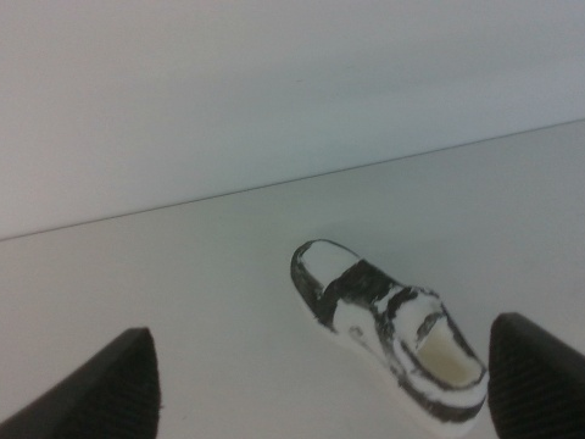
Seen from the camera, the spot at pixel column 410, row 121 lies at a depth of 496 mm.
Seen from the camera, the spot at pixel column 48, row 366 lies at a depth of 383 mm.
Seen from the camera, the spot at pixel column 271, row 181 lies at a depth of 498 mm.
